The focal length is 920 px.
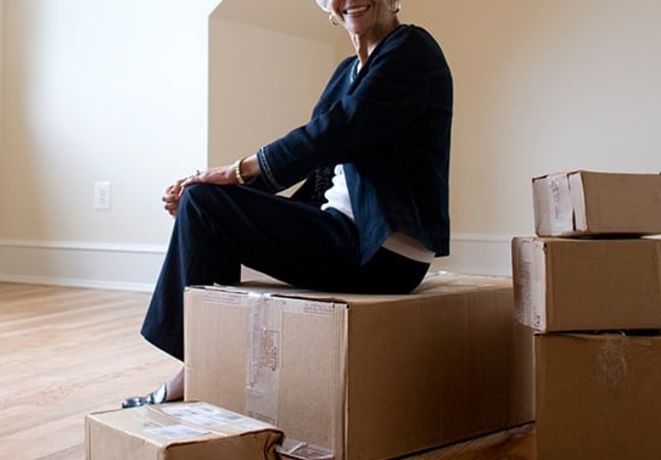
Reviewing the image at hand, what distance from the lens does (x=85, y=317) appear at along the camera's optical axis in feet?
10.3

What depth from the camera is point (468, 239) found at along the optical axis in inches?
173

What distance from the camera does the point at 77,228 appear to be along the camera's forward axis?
4.06m

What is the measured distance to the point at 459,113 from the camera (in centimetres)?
441

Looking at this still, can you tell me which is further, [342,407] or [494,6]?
[494,6]

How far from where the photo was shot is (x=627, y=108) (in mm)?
4055

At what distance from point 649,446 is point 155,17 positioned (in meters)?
2.94

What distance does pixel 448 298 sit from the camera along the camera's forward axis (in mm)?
1667

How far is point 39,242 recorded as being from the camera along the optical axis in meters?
4.18

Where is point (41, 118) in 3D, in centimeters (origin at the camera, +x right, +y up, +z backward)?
(-131, 51, -416)

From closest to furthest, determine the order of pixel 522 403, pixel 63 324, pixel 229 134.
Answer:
1. pixel 522 403
2. pixel 63 324
3. pixel 229 134

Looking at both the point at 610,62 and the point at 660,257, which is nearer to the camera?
the point at 660,257

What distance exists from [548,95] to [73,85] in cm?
214

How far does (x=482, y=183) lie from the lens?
436 cm

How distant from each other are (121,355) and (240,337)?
2.99 ft

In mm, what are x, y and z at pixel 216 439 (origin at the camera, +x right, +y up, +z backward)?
(-171, -314, -1383)

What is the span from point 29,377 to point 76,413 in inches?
15.1

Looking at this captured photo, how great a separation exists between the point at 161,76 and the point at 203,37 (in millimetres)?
260

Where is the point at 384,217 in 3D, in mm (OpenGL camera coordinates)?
(95, 23, -1646)

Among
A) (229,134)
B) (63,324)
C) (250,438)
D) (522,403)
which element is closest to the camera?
(250,438)

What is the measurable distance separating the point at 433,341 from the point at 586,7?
2.93 metres

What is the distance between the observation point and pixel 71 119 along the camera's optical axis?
4059 mm
